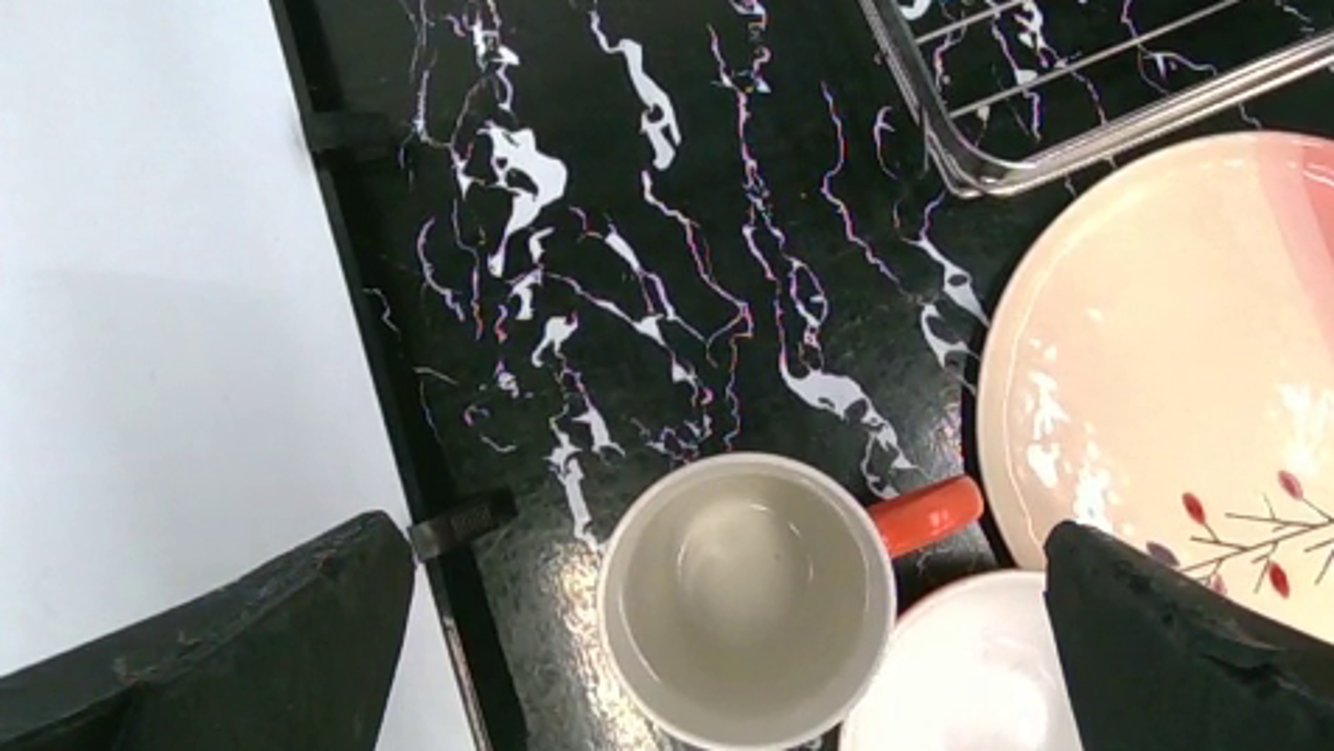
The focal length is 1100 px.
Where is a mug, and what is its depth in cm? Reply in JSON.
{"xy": [746, 573], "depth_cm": 32.3}
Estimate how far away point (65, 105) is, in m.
0.347
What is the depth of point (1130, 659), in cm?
11.9
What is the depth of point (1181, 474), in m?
0.395
